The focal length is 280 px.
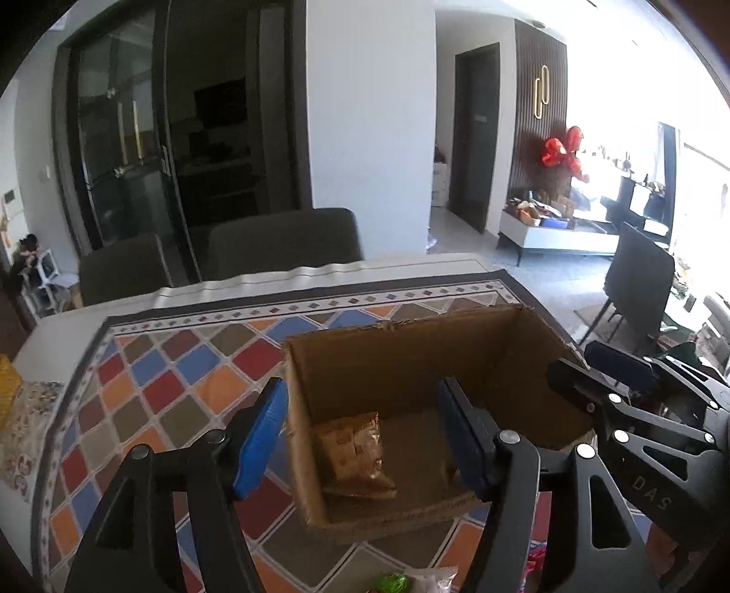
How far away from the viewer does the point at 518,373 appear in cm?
26.6

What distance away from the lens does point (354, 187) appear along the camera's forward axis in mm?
1243

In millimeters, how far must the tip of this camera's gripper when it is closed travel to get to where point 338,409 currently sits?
166

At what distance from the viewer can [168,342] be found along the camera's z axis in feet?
1.38

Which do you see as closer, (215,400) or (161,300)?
(215,400)

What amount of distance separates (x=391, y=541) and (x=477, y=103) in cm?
350.5

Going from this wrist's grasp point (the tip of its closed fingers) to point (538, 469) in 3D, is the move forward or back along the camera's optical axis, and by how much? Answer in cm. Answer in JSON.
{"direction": "back", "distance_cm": 7.3}

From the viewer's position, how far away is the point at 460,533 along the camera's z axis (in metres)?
0.20

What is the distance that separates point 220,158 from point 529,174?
3.28 m

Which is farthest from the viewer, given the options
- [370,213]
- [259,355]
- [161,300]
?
[370,213]

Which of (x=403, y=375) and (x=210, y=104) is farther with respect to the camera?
(x=210, y=104)

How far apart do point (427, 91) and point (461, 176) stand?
7.669 feet

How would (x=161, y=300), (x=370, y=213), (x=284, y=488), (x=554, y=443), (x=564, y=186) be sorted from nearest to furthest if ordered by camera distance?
(x=554, y=443) < (x=284, y=488) < (x=161, y=300) < (x=370, y=213) < (x=564, y=186)

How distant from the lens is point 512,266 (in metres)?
2.15

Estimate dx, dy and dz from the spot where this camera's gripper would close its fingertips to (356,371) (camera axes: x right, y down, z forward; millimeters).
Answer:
(-4, 20, 116)

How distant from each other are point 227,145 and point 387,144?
2.48 m

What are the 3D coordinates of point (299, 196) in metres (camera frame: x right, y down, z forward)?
(-0.298, -0.541, 1.238)

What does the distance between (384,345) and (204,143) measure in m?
3.52

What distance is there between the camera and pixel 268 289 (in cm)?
55.2

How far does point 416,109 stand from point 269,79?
731 mm

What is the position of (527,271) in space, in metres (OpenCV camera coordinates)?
(1.415, -0.331, 2.086)

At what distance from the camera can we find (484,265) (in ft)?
2.06

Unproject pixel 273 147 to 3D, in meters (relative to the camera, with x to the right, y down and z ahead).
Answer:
(-0.446, -0.828, 1.201)

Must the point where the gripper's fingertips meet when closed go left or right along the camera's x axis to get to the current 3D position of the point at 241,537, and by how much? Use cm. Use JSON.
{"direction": "left", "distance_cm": 2.8}

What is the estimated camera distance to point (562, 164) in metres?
1.82

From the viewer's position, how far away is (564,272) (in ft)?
6.87

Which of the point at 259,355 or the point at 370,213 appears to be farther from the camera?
the point at 370,213
